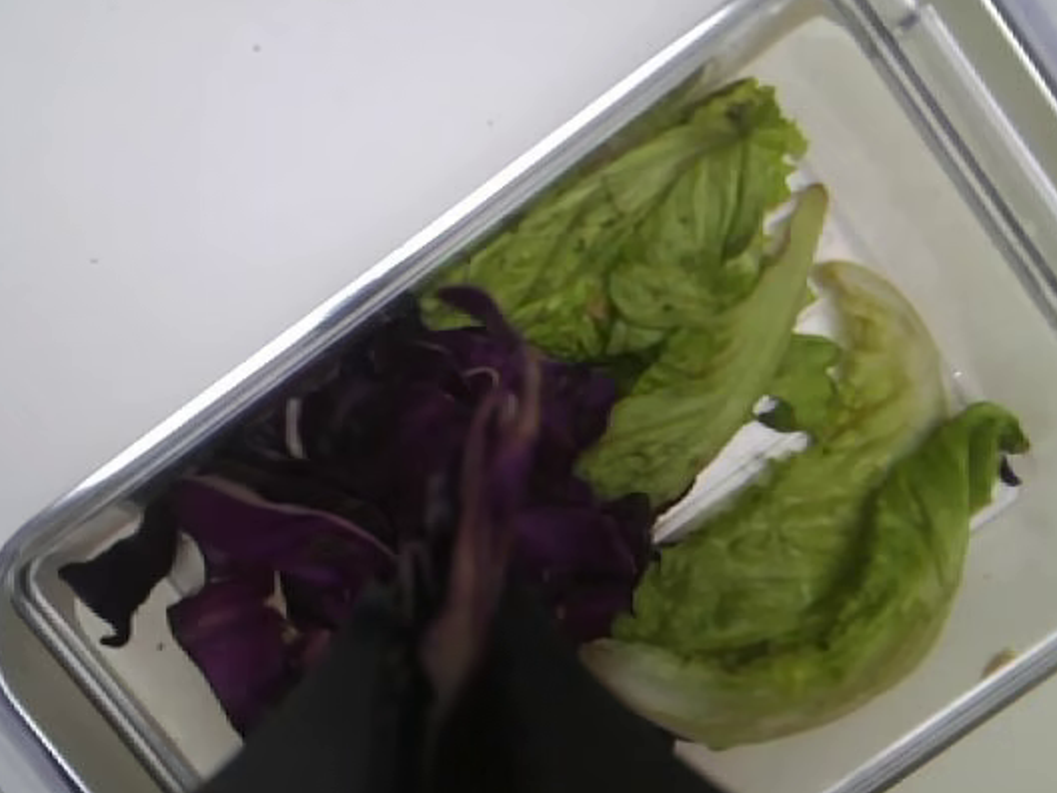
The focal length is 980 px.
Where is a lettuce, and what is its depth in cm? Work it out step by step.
Position in the image: (801, 599)
Edge pixels: (701, 739), (937, 356)
Apparent size = √((937 − 701)² + (739 − 356)²) = 450 px
Real size ≈ 9.9 cm
Depth = focal length × real size ÷ apparent size = 980 × 9.9 ÷ 450 = 21.6 cm
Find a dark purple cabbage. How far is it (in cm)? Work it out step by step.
Position in the image: (405, 463)
Edge pixels: (210, 686), (614, 391)
Apparent size = √((614 − 210)² + (686 − 391)²) = 500 px
Real size ≈ 10.7 cm
Depth = focal length × real size ÷ apparent size = 980 × 10.7 ÷ 500 = 21.0 cm
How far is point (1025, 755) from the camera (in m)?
0.238
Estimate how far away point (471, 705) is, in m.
0.098
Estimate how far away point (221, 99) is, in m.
0.225
